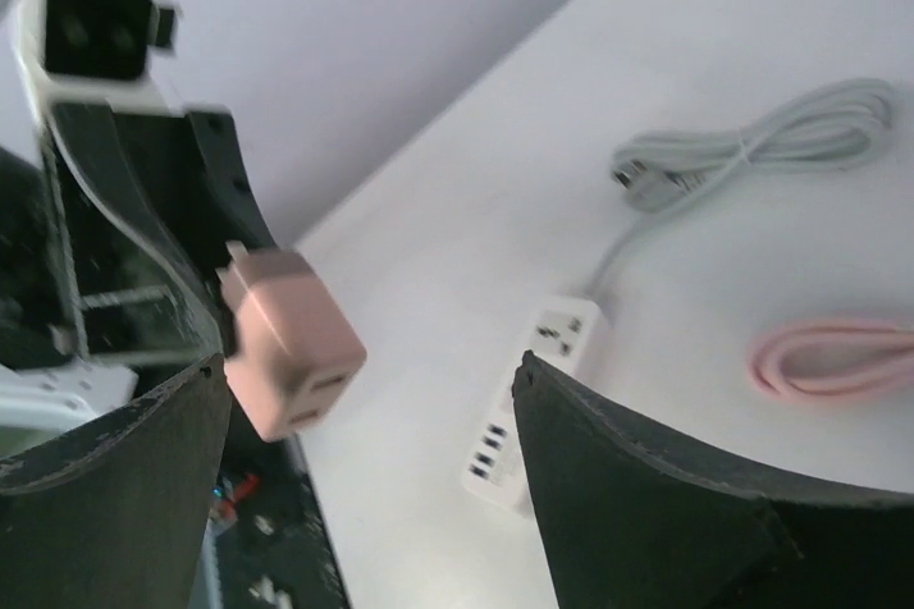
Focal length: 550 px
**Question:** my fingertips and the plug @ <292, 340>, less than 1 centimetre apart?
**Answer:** nope

